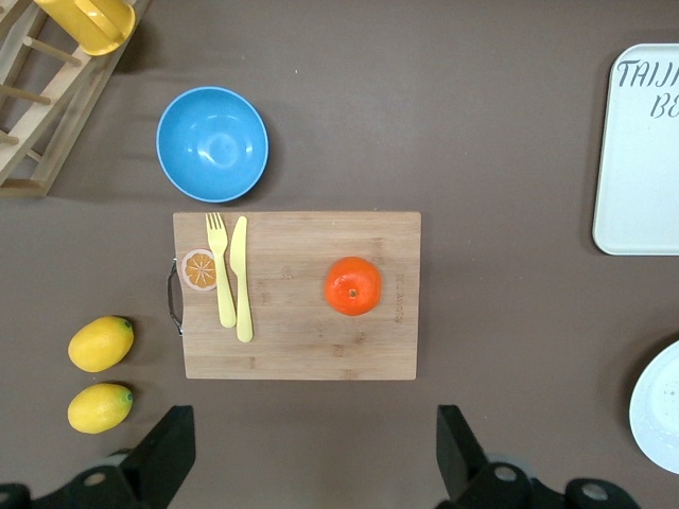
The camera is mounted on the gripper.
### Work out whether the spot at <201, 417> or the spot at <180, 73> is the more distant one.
The spot at <201, 417>

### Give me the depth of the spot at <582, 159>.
538 millimeters

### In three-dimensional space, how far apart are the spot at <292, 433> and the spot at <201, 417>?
138 millimeters

